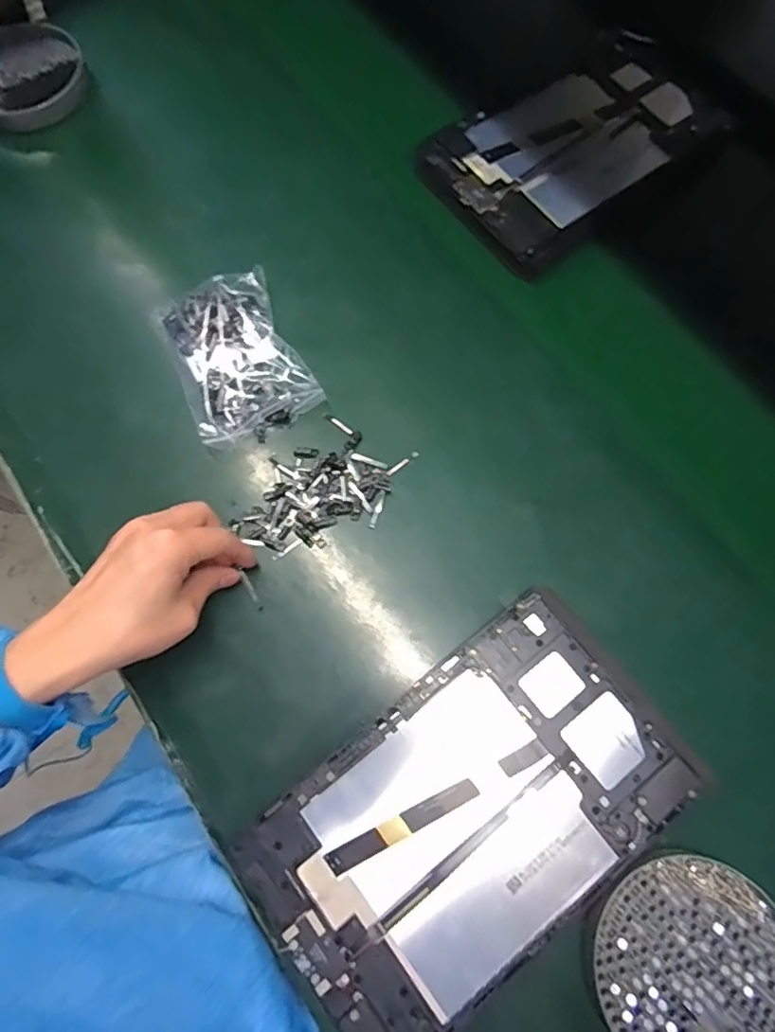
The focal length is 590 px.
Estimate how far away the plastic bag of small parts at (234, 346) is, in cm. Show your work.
Edges: (208, 279), (283, 426)
True size: about 12.9 cm
Apparent size = sqrt((283 - 208)^2 + (426 - 279)^2) = 165 px
Distance from the camera = focal length * true size / apparent size = 590 * 12.9 / 165 = 46.1 cm
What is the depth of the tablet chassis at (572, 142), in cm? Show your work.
Edges: (463, 224), (682, 84)
True size: about 22.9 cm
Apparent size = sqrt((682 - 463)^2 + (224 - 84)^2) = 260 px
Distance from the camera = focal length * true size / apparent size = 590 * 22.9 / 260 = 52.0 cm
